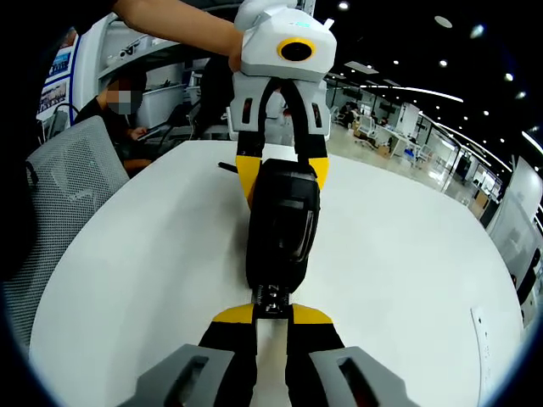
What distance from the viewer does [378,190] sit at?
33.0 cm

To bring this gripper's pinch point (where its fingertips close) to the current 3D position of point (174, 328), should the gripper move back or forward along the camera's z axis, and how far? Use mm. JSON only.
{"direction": "back", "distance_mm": 25}

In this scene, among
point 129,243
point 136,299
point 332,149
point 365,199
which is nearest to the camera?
point 136,299

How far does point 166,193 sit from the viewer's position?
0.23 m

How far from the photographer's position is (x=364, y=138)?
160.45 inches

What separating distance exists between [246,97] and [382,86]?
20.751ft

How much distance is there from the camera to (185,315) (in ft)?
0.37

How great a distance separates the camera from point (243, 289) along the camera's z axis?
139 mm

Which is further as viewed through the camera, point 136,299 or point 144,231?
point 144,231

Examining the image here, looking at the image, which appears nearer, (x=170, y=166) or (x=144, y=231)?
(x=144, y=231)

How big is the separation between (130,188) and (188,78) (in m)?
2.70

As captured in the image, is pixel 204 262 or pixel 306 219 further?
pixel 204 262

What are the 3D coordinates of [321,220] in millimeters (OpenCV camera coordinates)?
(62, 5, 223)

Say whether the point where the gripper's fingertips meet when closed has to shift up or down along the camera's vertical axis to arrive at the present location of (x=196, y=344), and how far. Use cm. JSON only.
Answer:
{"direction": "down", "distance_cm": 3.0}

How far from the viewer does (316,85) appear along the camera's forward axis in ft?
0.44

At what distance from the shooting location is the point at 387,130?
357.9 centimetres

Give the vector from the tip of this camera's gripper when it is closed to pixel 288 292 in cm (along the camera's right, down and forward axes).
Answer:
(0.7, -0.4, 0.1)

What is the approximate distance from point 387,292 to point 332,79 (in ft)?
20.07

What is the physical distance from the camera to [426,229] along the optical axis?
246mm

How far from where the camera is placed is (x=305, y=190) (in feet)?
0.37

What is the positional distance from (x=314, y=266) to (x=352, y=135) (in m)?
5.29

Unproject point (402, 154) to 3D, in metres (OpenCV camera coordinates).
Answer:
(3.395, -1.629, 3.626)

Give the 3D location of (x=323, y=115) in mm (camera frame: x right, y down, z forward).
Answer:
(47, -95, 146)

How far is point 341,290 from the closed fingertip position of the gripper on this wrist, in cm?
6.3

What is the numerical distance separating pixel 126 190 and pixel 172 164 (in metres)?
0.11

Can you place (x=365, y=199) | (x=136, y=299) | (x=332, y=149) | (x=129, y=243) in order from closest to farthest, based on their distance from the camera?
(x=136, y=299), (x=129, y=243), (x=365, y=199), (x=332, y=149)

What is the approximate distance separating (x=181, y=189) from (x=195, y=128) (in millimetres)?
831
